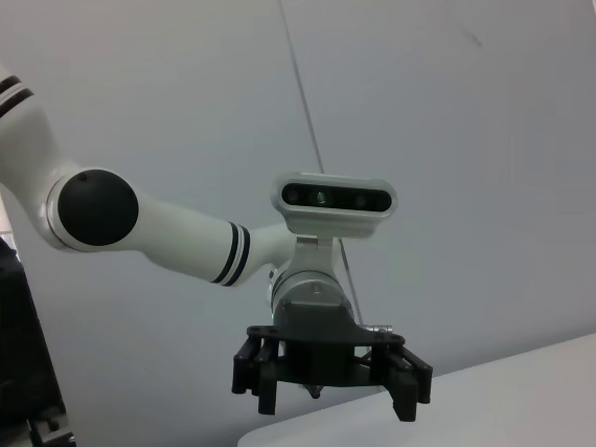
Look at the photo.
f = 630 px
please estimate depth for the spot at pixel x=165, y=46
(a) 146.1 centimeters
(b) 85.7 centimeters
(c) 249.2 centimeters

b

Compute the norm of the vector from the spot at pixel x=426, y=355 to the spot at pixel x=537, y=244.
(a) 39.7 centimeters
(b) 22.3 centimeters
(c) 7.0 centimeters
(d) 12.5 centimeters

b

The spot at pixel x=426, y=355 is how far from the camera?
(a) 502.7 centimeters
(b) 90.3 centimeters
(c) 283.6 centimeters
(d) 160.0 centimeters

b

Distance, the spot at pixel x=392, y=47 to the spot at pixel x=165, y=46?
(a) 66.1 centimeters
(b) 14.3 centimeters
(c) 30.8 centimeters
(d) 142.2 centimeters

c

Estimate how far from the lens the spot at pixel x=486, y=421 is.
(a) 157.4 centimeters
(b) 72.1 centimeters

b

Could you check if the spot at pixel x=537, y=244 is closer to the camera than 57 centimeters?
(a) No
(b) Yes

a

